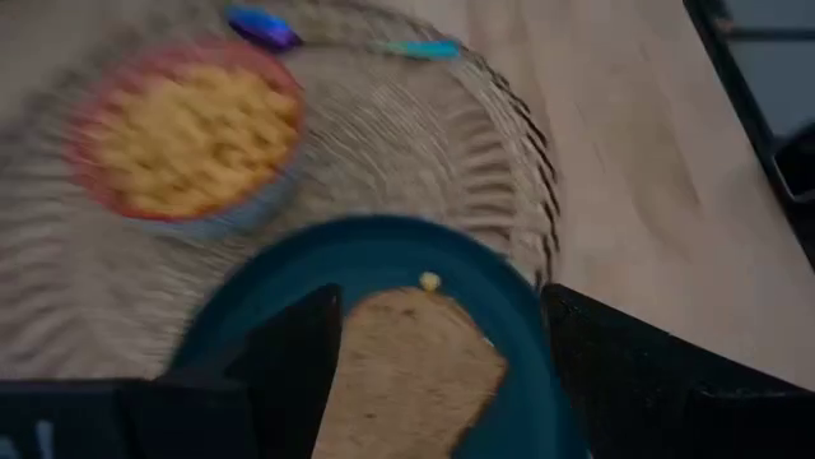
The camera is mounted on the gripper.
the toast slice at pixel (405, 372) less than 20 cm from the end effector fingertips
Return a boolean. true
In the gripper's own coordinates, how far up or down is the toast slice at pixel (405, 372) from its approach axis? down by 8.3 cm
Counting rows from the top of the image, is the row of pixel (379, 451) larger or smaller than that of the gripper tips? larger
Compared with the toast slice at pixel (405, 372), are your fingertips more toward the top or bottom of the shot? top
